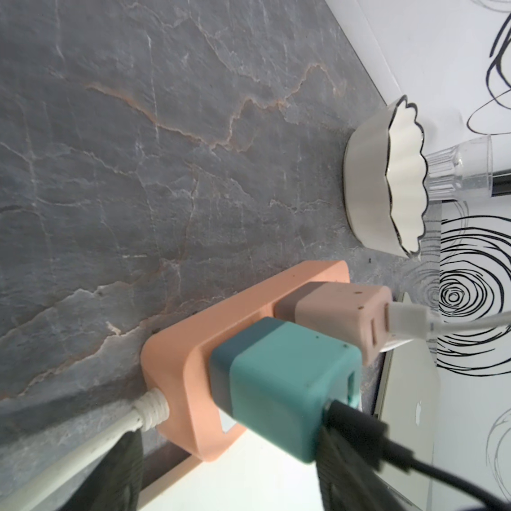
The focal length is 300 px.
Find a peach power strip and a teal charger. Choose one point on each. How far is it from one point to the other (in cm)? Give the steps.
Peach power strip: pixel (174, 354), depth ≈ 11.8 cm
Teal charger: pixel (282, 369), depth ≈ 10.2 cm
Gap across the image ≈ 3.9 cm
Depth gap = 11.8 - 10.2 = 1.6 cm
Straight-line distance = √(gap across the image² + depth gap²) = √(3.9² + 1.6²) = 4.2 cm
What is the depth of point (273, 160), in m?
0.207
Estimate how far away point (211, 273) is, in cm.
16.6
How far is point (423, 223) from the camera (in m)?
0.335
